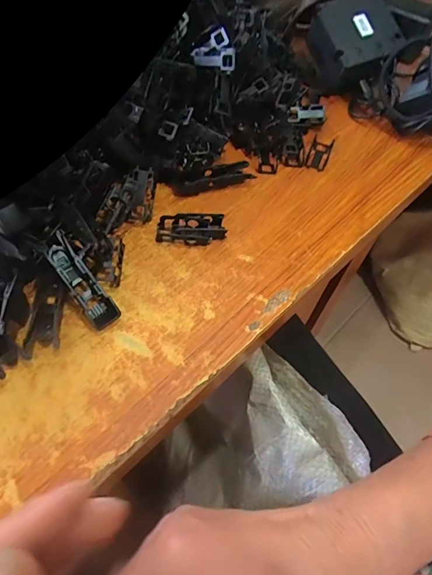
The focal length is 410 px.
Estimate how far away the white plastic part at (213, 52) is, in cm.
34.7
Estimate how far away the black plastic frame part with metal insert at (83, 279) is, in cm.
26.1
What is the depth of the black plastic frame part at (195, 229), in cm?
30.9
